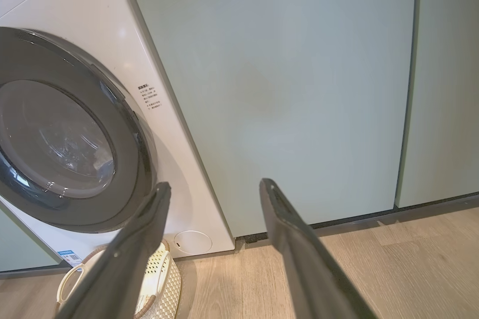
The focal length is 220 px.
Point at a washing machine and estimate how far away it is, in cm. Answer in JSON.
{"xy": [58, 120], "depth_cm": 45.0}
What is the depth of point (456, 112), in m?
0.388
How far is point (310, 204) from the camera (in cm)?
52.3
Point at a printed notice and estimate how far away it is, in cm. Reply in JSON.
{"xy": [148, 93], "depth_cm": 39.5}
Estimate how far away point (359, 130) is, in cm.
41.8
